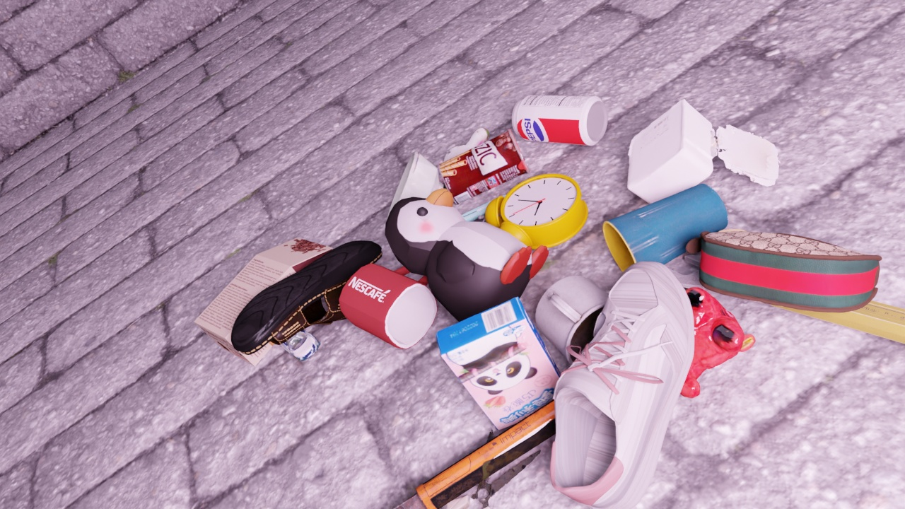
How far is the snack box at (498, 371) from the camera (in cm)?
64.6
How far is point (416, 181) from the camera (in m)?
0.957
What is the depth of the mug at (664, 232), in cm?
74.1
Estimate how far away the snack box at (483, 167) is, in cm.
97.4
